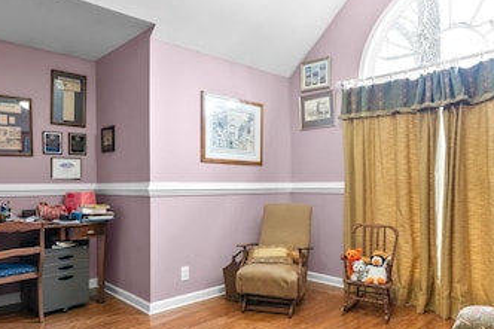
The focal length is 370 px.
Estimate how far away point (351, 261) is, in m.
3.062
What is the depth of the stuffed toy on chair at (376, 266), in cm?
297.1
